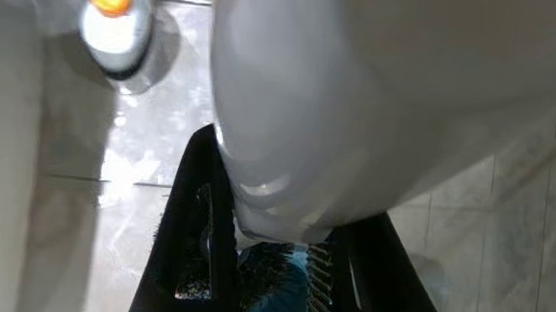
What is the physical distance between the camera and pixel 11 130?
0.59m

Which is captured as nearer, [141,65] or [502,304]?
[141,65]

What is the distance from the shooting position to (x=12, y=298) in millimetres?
641

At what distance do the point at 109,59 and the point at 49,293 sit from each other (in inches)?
13.74

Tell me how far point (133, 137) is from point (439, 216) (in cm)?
41.3

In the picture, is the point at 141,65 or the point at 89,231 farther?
the point at 89,231

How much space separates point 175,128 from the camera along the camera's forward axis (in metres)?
0.70

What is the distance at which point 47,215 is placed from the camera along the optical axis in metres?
0.66

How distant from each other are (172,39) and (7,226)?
0.31m

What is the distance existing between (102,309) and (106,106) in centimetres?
26.1

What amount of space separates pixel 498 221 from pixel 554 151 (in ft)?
0.41

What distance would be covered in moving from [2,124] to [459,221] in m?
0.58

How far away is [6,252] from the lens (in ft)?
1.99

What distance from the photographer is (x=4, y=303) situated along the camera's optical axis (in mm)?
622

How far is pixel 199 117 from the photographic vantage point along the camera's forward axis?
0.71 meters

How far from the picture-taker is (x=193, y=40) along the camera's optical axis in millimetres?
710

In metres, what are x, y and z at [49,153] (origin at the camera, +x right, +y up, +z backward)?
(-0.291, 0.005, -0.668)

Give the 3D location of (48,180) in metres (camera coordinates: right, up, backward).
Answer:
(-0.293, -0.031, -0.666)

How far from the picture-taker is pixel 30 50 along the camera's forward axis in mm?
645

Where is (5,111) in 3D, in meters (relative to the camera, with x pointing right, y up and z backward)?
(-0.305, 0.050, -0.580)
